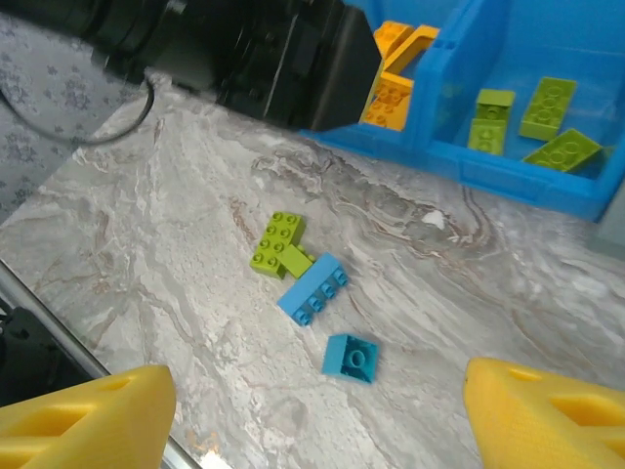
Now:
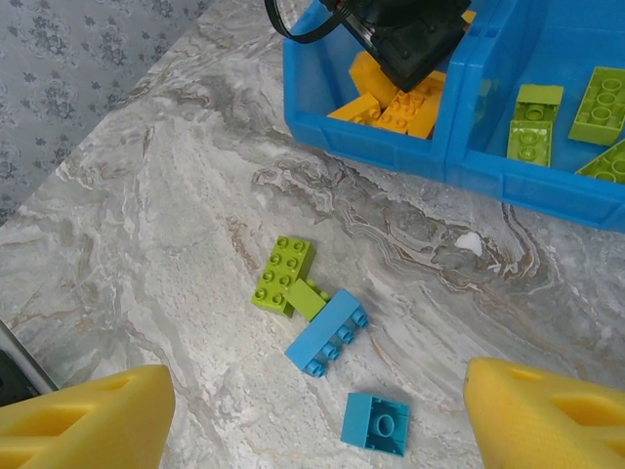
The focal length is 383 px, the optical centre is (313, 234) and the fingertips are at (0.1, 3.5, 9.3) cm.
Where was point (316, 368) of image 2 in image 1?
[303, 316]
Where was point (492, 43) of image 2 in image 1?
[450, 53]
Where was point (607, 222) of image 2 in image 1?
[540, 199]
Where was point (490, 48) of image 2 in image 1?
[448, 57]
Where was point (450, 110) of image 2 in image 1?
[417, 107]
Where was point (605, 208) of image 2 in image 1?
[538, 188]
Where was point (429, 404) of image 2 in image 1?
[394, 346]
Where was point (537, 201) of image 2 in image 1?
[488, 184]
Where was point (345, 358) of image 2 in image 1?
[327, 311]
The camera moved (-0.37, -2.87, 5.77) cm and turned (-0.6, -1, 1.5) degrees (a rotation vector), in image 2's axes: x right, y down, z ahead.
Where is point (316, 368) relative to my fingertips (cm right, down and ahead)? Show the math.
Match in image 1: (303, 316)
Lens distortion: small
Without the rotation = (303, 316) rotated by (0.6, 1, -1.5) degrees = (312, 312)
Shift in y = 312 - 368 = -56 px
Pixels from centre = 312 - 234 = 78 px
Depth = (focal length × move down - pixels from centre × move ahead) / shift = (383 × (-2.87) - 78 × 5.77) / (-56) = (-1099.21 - 450.06) / (-56) = -1549.27 / (-56) = 27.7 cm
Right of the camera = (x - centre x) × depth / focal length = (316 - 313) × 27.7 / 383 = 0.2 cm
Down from the camera = (y - centre y) × depth / focal length = (368 - 234) × 27.7 / 383 = 9.7 cm
From the fingertips = (right, down, depth) - fingertips = (0.2, 9.7, 27.7) - (0.1, 3.5, 9.3) = (0.1, 6.2, 18.4) cm
Between the fingers? no
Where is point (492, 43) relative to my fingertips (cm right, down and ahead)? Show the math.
Match in image 1: (450, 53)
Lens distortion: small
Without the rotation = (450, 53) rotated by (0.6, 1, -1.5) degrees = (453, 43)
Shift in x = 453 - 492 = -39 px
Pixels from centre = 453 - 313 = 140 px
Depth = (focal length × move right - pixels from centre × move ahead) / shift = (383 × (-0.37) - 140 × 5.77) / (-39) = (-141.71 - 807.8) / (-39) = -949.51 / (-39) = 24.3 cm
Right of the camera ≈ 11.6 cm
Down from the camera ≈ -12.3 cm
From the fingertips = (right, down, depth) - fingertips = (11.6, -12.3, 24.3) - (0.1, 3.5, 9.3) = (11.5, -15.8, 15.0) cm
Between the fingers? no
